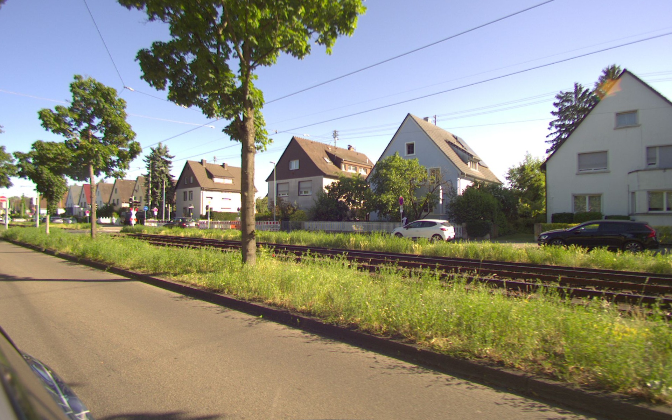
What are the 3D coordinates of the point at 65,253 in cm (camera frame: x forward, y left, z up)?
(1352, 1028, -167)

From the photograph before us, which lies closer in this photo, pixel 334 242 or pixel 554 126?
pixel 334 242

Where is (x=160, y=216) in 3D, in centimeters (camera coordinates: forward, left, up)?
(5952, 2900, -121)

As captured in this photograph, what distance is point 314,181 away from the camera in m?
41.2

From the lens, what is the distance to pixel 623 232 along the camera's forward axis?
15.1 m

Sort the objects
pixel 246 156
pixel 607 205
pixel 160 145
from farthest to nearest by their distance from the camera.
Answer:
pixel 160 145 > pixel 607 205 > pixel 246 156

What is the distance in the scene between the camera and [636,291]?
7.37 m

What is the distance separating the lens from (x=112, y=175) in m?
15.5

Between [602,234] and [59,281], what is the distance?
1997 centimetres

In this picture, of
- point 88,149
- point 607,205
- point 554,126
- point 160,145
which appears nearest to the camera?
point 88,149

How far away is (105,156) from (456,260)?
46.6 feet

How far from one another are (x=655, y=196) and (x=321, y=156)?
31.8 metres

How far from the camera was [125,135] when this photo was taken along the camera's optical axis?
49.6ft

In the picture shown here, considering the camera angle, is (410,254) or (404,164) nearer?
(410,254)

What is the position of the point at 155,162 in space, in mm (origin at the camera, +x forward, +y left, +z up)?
(62074, 31224, 7937)

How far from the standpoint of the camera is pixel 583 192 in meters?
24.4

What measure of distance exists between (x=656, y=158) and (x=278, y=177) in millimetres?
36233

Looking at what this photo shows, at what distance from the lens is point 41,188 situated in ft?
68.0

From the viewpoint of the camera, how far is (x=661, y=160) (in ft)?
72.0

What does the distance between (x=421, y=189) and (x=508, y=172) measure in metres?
19.4

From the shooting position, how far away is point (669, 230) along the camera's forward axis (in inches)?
684

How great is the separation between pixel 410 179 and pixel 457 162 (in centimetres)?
755

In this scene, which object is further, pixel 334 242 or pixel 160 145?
pixel 160 145
